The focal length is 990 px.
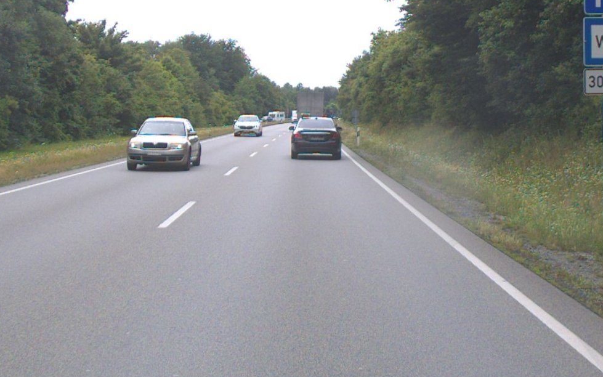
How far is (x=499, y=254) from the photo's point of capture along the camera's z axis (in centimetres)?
1132

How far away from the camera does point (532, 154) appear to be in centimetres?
2841

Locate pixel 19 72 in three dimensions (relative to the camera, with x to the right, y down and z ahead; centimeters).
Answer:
(-1440, -567, 5082)

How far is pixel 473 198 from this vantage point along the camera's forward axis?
66.3 feet

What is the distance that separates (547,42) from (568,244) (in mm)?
16876

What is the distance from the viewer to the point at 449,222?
14.7 m

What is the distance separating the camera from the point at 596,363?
20.6 ft

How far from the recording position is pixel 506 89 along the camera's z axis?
33.6m

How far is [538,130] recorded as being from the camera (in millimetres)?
31054

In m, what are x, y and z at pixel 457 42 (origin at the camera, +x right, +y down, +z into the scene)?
(5.86, -5.21, 36.96)

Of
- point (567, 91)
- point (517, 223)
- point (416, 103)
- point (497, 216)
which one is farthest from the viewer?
point (416, 103)

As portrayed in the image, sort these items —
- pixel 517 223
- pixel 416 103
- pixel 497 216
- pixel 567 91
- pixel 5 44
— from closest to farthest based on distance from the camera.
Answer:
pixel 517 223 → pixel 497 216 → pixel 567 91 → pixel 5 44 → pixel 416 103

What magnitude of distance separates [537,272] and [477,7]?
24367mm

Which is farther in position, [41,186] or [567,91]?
[567,91]

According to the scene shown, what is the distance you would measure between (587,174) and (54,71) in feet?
155

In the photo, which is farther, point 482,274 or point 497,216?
point 497,216

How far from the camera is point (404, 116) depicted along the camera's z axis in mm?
73287

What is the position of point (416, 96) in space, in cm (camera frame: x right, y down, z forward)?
(730, -557, 6257)

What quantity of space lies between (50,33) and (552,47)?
41.3 metres

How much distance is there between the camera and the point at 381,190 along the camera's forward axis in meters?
20.9

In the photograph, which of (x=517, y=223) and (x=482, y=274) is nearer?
(x=482, y=274)

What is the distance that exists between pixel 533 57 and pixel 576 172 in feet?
24.4

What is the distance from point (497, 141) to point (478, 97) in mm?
2211
